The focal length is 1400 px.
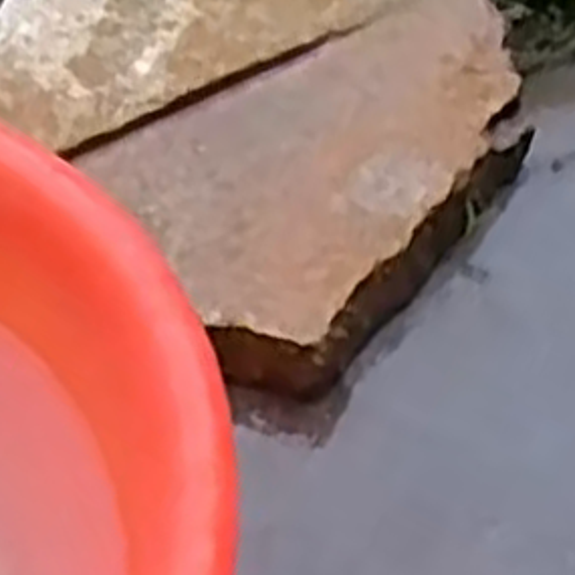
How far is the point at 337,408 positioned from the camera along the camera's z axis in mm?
770

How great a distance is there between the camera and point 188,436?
51.9 centimetres

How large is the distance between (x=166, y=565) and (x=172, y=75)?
18.39 inches

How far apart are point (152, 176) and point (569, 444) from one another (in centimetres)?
28.7

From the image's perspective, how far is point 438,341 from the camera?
31.72 inches

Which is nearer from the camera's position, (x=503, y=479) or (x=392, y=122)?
(x=503, y=479)

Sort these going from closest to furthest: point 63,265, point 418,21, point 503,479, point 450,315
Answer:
1. point 63,265
2. point 503,479
3. point 450,315
4. point 418,21

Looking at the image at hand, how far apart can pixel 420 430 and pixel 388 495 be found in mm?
49

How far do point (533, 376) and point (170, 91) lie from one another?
29.0cm

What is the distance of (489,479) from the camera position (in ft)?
2.392

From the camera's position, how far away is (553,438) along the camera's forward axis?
752mm

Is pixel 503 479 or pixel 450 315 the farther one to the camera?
pixel 450 315

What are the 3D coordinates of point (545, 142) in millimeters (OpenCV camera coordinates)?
(166, -93, 921)

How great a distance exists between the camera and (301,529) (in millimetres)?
702

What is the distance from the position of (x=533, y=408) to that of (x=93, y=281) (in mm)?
281

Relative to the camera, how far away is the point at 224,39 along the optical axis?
3.034ft

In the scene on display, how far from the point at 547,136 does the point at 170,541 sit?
50.9 centimetres

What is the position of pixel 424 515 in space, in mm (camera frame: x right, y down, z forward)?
(70, 116, 711)

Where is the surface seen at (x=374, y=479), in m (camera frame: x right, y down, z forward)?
(0.046, 0.100, 0.729)

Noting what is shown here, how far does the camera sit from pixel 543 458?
0.743 m

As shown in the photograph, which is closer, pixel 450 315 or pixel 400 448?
pixel 400 448

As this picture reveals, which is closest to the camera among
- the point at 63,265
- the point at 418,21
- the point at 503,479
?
the point at 63,265

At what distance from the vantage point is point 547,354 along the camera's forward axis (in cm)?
79.7
